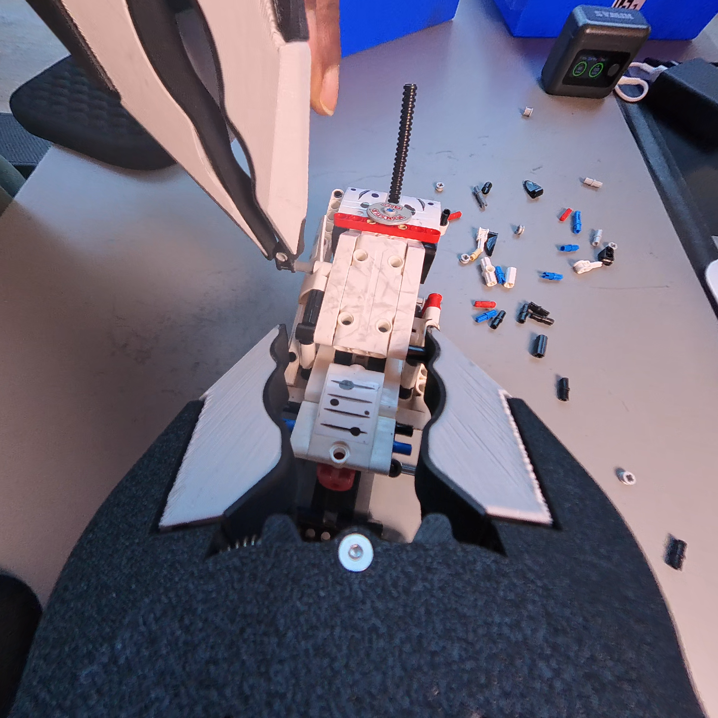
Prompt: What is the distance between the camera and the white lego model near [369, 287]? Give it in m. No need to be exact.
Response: Its depth is about 0.14 metres.

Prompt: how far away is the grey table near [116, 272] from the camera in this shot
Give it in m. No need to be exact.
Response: 0.23 metres.

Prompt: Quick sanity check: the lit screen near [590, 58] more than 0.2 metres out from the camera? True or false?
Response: true

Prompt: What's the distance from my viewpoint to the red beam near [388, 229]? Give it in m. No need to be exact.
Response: 0.15 metres, roughly.

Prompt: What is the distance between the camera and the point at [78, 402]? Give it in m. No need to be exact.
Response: I'd estimate 0.19 metres.

